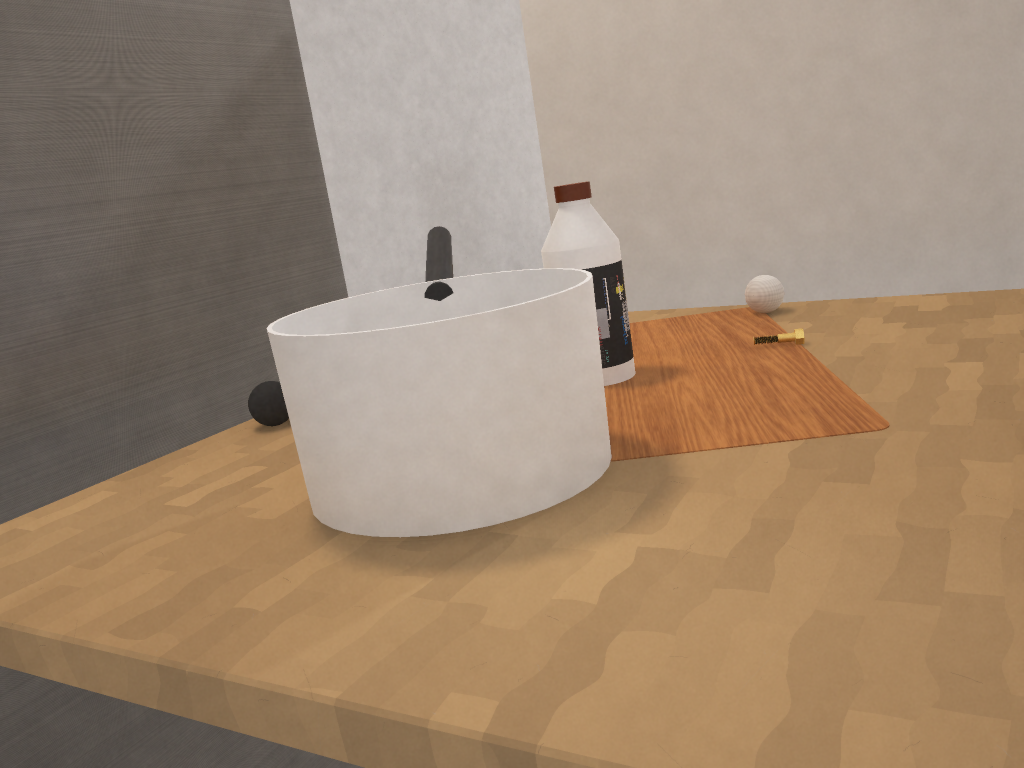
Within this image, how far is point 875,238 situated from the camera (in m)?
1.12

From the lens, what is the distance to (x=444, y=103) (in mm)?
4890

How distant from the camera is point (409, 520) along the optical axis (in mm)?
472

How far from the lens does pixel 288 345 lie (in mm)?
477

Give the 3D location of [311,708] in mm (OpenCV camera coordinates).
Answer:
(-78, 126, 340)

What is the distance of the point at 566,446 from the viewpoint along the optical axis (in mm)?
488

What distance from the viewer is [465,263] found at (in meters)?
5.07

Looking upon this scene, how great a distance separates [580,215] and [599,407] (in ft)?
0.79

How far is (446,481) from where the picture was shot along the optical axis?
0.46m

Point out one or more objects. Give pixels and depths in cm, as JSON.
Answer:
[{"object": "bolt", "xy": [783, 338], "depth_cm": 76.3}, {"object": "ball", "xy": [764, 294], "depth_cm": 89.5}]

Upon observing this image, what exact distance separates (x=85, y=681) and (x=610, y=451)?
31.2 centimetres

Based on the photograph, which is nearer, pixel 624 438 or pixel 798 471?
pixel 798 471

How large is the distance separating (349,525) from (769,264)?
86.5 centimetres

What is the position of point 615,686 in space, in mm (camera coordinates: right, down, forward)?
(37, 108, 313)

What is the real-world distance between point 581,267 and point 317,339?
29.8 centimetres

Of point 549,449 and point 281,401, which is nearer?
point 549,449

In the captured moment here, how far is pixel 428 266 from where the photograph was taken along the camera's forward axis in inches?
26.83
